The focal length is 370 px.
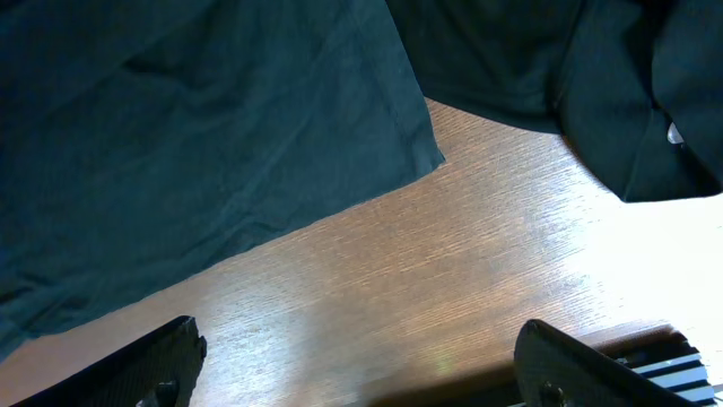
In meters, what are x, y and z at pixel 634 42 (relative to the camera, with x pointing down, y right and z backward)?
(-0.093, 0.160, -0.211)

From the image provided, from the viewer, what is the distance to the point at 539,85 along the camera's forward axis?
22.9 centimetres

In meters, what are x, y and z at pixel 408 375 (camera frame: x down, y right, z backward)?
(0.160, 0.046, -0.337)

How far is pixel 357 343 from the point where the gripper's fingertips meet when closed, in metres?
0.256

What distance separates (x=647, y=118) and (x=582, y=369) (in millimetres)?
223

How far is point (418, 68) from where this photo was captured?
0.241 m

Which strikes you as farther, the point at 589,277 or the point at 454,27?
the point at 589,277

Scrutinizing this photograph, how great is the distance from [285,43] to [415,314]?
236 millimetres

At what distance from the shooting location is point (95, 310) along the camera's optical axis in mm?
370

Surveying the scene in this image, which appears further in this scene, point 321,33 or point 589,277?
point 589,277

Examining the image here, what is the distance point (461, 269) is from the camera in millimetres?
291

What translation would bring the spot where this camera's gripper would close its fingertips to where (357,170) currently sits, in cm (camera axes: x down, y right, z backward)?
(-5.9, 0.0, -18.0)

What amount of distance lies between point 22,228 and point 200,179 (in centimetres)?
20.0

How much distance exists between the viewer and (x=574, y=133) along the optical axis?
0.762 ft

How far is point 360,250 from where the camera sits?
0.983 ft

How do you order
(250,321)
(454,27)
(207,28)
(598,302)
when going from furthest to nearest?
(250,321) > (598,302) > (207,28) > (454,27)

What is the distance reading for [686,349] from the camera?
10.68 inches

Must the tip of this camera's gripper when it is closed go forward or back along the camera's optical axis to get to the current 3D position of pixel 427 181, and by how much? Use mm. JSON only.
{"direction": "forward", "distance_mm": 176}

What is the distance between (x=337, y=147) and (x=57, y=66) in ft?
0.752

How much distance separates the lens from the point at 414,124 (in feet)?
0.840

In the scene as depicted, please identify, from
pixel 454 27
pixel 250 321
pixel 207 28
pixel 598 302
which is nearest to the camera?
pixel 454 27

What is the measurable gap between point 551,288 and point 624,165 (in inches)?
4.16

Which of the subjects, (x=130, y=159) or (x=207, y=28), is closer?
(x=207, y=28)

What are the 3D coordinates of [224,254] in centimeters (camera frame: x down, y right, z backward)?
(4.6, -11.8, -32.3)

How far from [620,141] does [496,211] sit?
8.8 cm

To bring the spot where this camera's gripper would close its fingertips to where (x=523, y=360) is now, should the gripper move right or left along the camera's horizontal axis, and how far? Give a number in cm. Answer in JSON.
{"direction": "right", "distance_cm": 4.2}

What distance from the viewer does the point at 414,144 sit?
0.261 m
